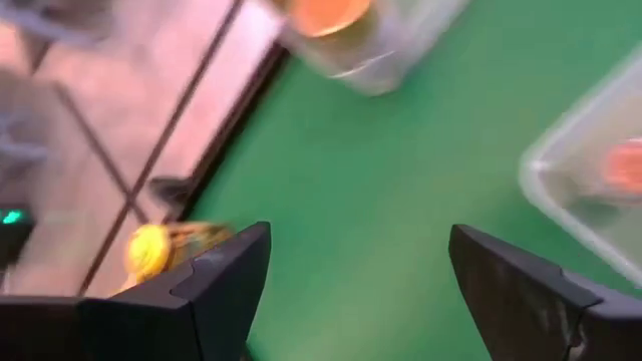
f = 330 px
From where the picture was taken, the brownish-topped spice jar at pixel (346, 38) is about 224 millimeters away.
In the real scene, the spot at (355, 39) and the brownish-topped spice jar at pixel (346, 38) are separated by 7 millimeters, point to point.
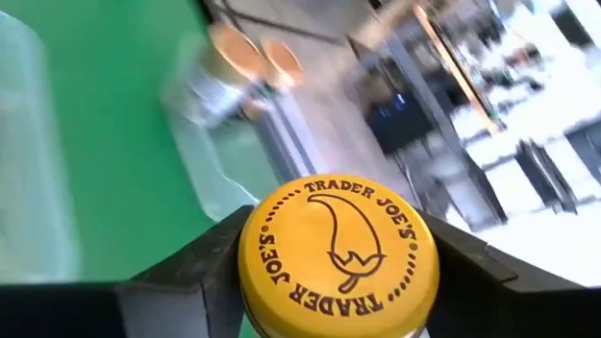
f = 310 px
From where the picture was taken, the yellow lid at pixel (338, 246) is about 75 millimeters away.
In the real scene, the spot at (448, 144) and the yellow lid at pixel (338, 246) are separated by 2851 millimeters, point to point.
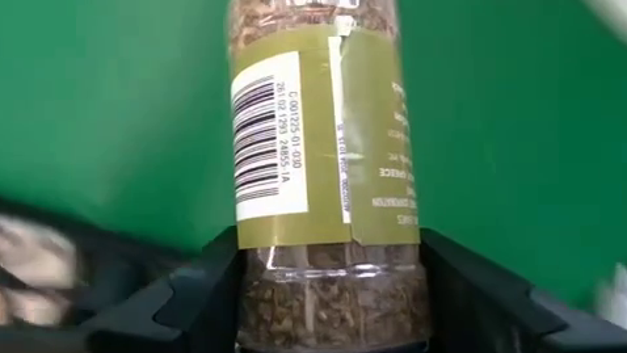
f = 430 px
From where the picture was taken, the herb spice jar at pixel (324, 156) is about 79 millimeters away.
In the real scene, the spot at (580, 298) and the herb spice jar at pixel (324, 156) are separated by 362 millimeters, point to point.
